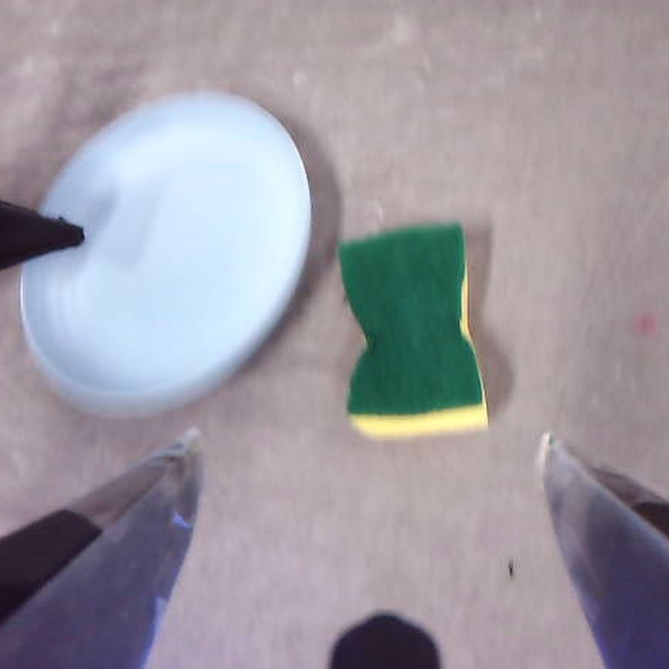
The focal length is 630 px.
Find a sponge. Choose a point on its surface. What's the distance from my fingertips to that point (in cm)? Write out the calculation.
Where the fingertips would meet: at (374, 452), depth: about 13.4 cm
Sponge: at (415, 381), depth: about 30.2 cm
Ahead = object depth - fingertip depth = 30.2 - 13.4 = 16.8 cm
Right of the fingertips: about 1.9 cm
Down from the fingertips: about -0.1 cm
Straight-line distance = sqrt(ahead^2 + right^2 + down^2) = sqrt(16.8^2 + 1.9^2 + (-0.1)^2) = 16.9 cm
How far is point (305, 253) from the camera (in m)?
0.383
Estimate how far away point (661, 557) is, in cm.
8.2
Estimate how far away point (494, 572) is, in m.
0.297
